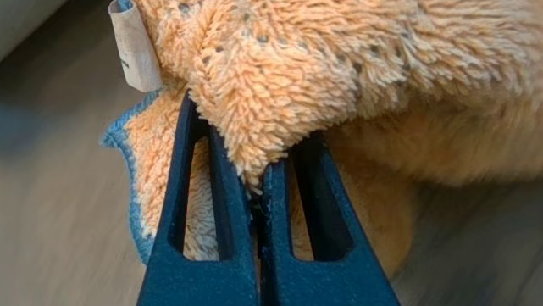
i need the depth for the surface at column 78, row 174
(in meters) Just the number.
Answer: 0.337
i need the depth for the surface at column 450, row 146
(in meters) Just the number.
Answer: 0.130
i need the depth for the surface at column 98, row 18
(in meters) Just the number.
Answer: 0.295
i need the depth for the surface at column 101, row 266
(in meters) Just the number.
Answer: 0.339
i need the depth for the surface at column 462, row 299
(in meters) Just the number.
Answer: 0.191
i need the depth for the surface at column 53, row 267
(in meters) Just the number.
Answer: 0.382
